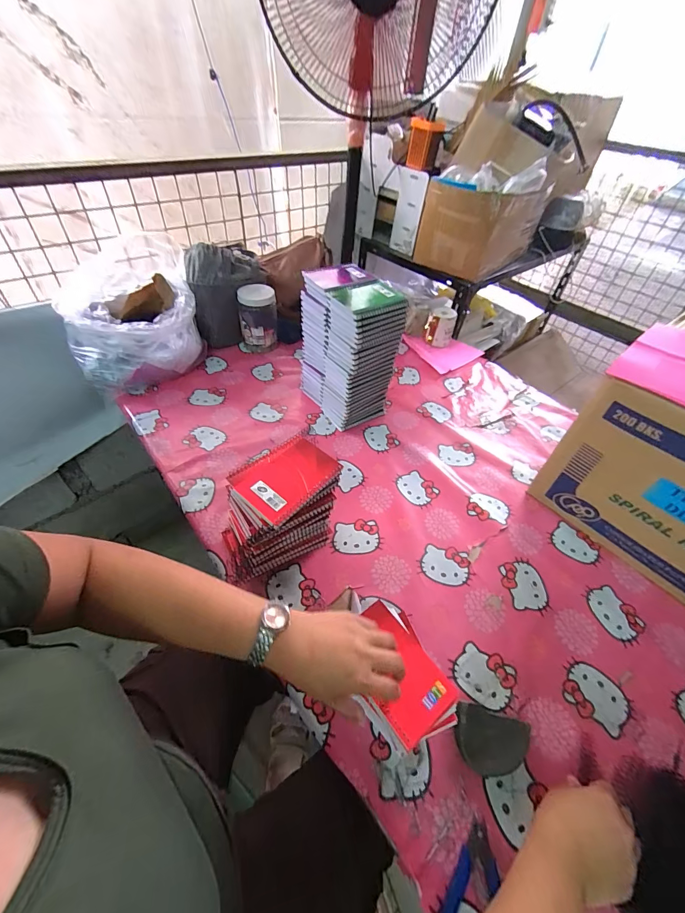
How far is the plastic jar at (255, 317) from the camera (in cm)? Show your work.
Opposite edges: (255, 283), (262, 352)
Real span ~ 19.4 cm
Span in pixels = sqrt((262 - 255)**2 + (352 - 283)**2) = 69 px
Focal length ~ 360 px
Depth = focal length * real span / span in pixels = 360 * 19.4 / 69 = 101.2 cm
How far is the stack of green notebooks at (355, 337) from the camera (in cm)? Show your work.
Opposite edges: (347, 265), (347, 429)
Real span ~ 36.9 cm
Span in pixels = 429 - 265 = 164 px
Depth = focal length * real span / span in pixels = 360 * 36.9 / 164 = 81.0 cm
